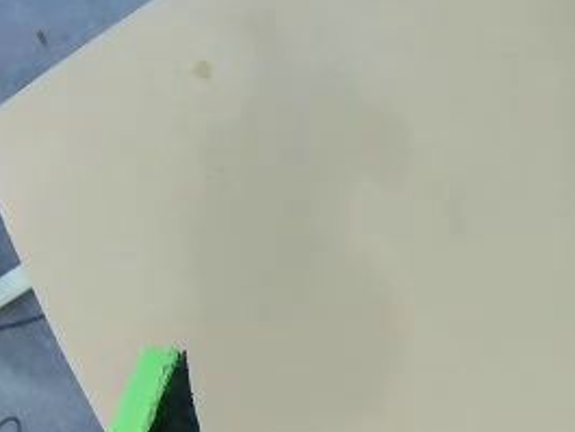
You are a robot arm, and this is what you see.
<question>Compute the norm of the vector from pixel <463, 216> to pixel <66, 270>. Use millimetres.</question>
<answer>The distance is about 384 millimetres.</answer>
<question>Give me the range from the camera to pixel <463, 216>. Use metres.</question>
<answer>It's 0.68 metres away.</answer>
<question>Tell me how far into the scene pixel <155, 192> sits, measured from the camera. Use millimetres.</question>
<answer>The depth is 753 millimetres.</answer>
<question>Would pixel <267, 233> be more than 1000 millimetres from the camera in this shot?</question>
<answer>No.</answer>
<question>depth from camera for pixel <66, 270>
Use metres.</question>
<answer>I'd say 0.76 metres.</answer>
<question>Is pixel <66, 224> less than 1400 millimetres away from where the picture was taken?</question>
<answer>Yes.</answer>
